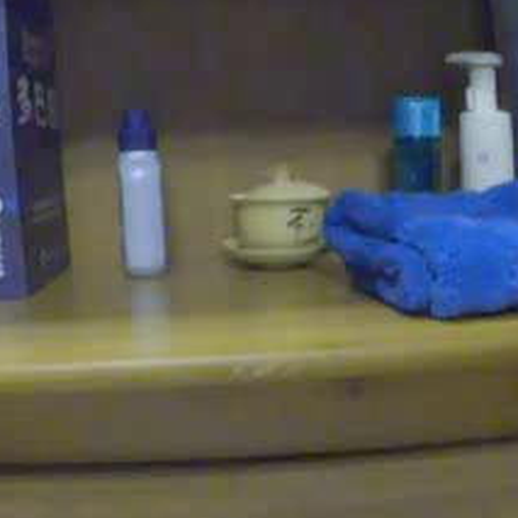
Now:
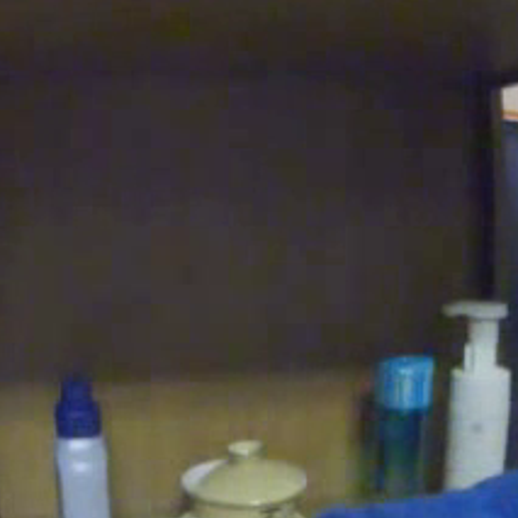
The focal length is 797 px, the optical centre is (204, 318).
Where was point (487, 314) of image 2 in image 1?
[484, 62]
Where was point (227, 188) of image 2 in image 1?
out of view
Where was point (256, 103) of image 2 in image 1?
out of view
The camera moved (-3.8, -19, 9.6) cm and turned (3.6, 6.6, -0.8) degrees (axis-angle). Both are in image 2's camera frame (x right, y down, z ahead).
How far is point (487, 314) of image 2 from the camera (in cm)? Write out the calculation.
Same point in image 1: (484, 62)
Lens distortion: too large to triangulate
Depth ≈ 52.3 cm
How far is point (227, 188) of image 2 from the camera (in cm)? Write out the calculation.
Same point in image 1: out of view, so can't triangulate
Depth ≈ 57.8 cm
